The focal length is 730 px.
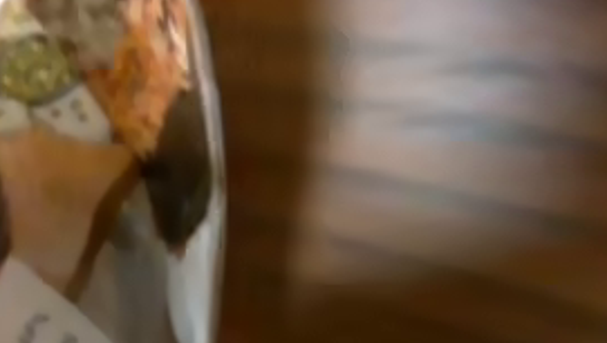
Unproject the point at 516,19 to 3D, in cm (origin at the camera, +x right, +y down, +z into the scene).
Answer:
(1.7, -1.3, 6.7)

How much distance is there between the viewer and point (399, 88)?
7.1cm

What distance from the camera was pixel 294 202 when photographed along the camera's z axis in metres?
0.08

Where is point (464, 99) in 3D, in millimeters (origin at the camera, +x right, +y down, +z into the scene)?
(14, -6, 70)

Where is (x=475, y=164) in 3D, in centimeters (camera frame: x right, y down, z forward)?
(1.5, 0.0, 7.1)

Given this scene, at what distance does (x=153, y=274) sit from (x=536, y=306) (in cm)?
4.1

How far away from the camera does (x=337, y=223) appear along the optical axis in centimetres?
7.7

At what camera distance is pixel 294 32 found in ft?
0.24

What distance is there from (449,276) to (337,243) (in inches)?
0.46

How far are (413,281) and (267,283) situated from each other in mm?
16

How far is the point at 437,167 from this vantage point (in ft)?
0.24

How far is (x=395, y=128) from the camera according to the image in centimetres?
7.2

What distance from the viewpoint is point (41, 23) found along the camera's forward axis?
0.08 metres

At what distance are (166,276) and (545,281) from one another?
40mm

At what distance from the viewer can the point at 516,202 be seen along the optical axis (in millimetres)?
71

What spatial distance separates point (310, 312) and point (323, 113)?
2.2cm

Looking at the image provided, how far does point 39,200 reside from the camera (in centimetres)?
7.8

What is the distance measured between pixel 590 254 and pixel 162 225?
4.4 centimetres
